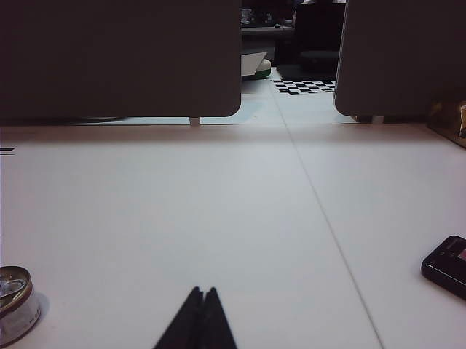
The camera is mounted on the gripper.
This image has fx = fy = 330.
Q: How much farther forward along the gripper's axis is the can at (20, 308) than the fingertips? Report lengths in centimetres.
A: 10
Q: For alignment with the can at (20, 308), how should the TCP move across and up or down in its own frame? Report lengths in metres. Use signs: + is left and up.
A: (0.16, -0.14)
